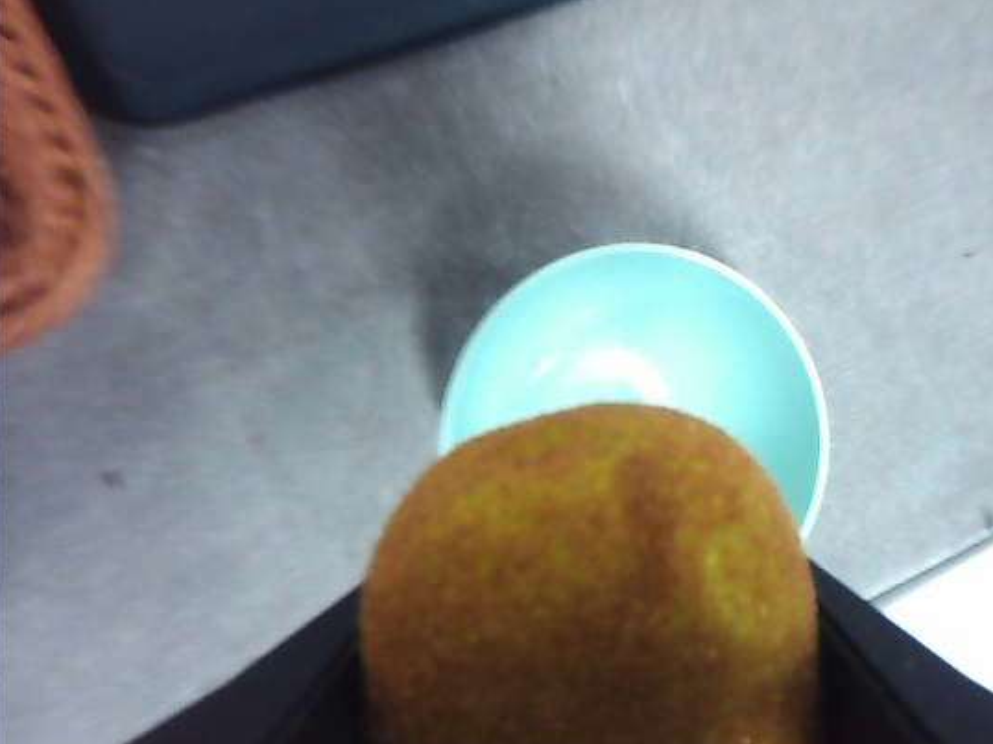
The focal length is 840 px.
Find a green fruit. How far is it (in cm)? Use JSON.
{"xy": [587, 612], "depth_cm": 8.1}
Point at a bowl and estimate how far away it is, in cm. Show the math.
Location: (619, 322)
Opposite edges: (475, 329), (825, 412)
Size in the image = √((825 - 475)² + (412 - 329)²) = 360 px
Real size ≈ 11.1 cm
Distance = focal length × real size / size in the image = 840 × 11.1 / 360 = 25.9 cm
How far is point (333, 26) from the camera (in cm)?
28.2
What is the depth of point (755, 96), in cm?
32.0
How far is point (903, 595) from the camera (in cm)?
33.0
